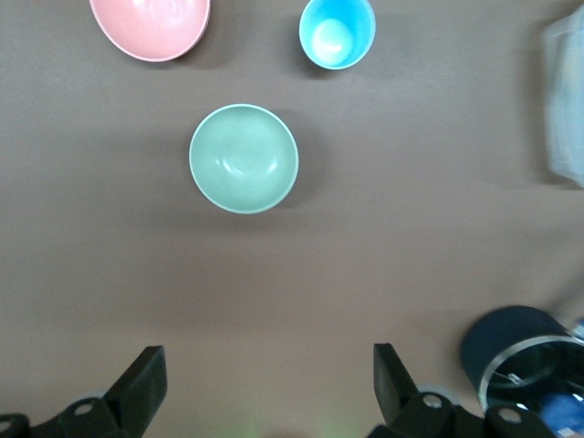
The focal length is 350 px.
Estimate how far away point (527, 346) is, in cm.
47.1
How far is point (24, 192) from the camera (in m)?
0.519
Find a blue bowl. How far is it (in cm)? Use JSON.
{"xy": [338, 27], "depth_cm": 43.4}
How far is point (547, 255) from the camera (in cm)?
51.2
